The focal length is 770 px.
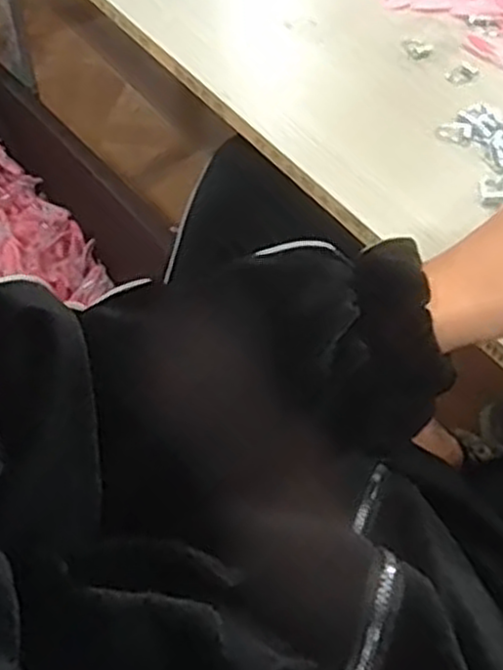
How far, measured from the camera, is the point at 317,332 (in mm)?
341

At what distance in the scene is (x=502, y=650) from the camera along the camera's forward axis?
1.248ft

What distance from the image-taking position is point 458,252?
0.36m

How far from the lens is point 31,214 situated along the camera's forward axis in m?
1.10

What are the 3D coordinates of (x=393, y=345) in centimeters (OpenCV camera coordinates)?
(6.2, 0.3, 33.8)

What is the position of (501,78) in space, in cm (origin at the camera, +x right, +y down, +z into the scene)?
(18.9, -19.4, 55.4)

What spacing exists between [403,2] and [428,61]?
0.08m

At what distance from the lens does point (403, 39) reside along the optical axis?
0.58 meters

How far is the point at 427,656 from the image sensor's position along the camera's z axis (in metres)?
0.33

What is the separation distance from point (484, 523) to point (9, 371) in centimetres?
31.5

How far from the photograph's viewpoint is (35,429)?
349 millimetres

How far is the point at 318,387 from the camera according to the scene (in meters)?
0.34

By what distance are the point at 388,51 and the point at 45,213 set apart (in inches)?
26.38

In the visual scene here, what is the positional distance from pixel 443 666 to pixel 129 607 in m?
0.13

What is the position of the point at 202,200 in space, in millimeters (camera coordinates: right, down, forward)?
(-43, -122, 679)

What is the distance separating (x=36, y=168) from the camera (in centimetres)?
113.4

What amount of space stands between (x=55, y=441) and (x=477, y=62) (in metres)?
0.42

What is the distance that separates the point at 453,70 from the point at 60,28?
1.41 m
